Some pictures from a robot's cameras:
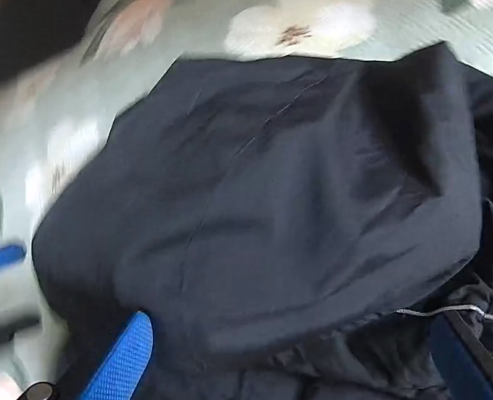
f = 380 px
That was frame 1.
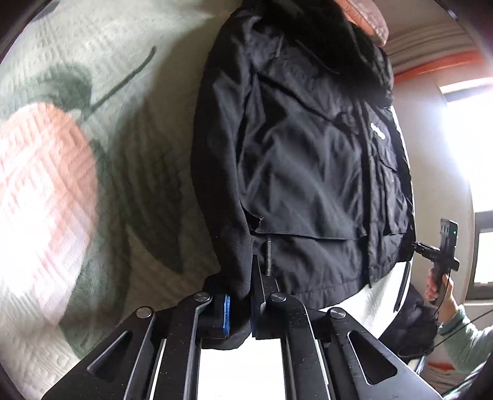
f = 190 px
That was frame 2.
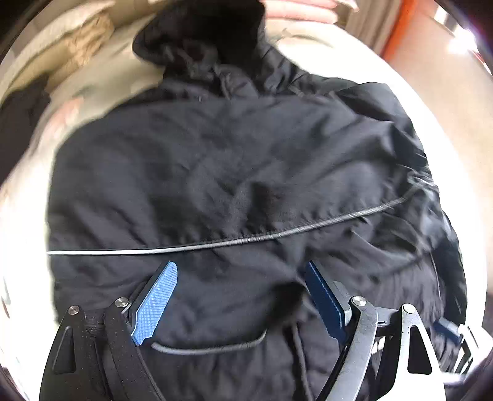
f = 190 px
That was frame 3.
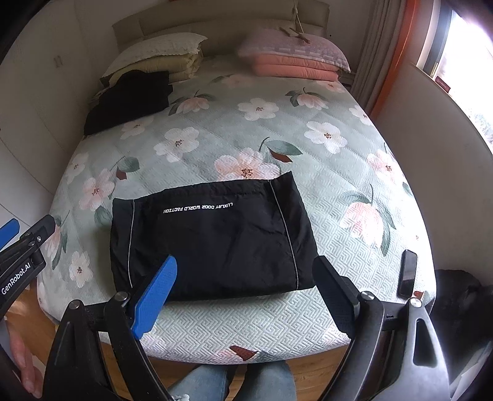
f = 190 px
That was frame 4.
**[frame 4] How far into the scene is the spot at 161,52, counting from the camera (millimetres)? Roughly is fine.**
725 millimeters

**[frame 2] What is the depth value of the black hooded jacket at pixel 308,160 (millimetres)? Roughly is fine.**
171 millimeters

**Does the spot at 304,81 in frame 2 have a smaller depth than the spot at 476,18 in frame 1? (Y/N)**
Y

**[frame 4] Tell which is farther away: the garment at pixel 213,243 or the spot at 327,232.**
the spot at 327,232

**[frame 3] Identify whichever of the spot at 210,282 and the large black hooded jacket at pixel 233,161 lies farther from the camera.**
the large black hooded jacket at pixel 233,161

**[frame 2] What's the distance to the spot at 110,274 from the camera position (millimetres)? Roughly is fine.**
101 millimeters

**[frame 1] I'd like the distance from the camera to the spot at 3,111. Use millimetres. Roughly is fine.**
784 millimeters

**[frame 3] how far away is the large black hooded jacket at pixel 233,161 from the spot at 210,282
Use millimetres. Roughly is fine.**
84 millimeters

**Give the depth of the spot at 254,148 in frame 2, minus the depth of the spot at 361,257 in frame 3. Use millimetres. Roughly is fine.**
26 millimeters

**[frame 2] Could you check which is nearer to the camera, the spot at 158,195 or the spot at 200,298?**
the spot at 200,298

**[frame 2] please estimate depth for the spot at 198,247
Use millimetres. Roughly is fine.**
136 millimeters

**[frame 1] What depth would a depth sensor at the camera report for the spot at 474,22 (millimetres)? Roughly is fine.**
334 millimeters

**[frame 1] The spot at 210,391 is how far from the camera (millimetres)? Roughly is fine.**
322 millimeters

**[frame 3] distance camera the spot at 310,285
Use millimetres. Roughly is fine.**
94 millimeters

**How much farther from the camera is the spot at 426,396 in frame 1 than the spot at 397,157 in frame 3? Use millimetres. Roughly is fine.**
105 millimeters

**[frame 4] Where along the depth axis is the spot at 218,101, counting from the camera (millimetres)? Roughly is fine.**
748 millimeters

